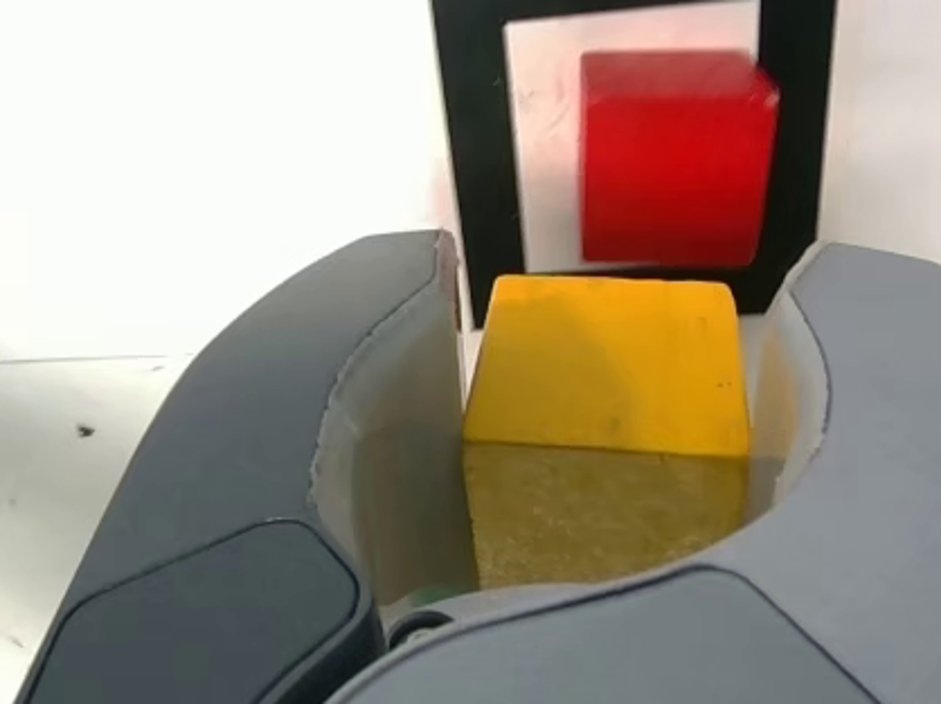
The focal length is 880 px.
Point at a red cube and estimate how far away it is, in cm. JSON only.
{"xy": [678, 122], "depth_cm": 18.7}
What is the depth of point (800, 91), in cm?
22.0
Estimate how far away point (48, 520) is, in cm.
32.6
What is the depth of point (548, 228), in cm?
24.6
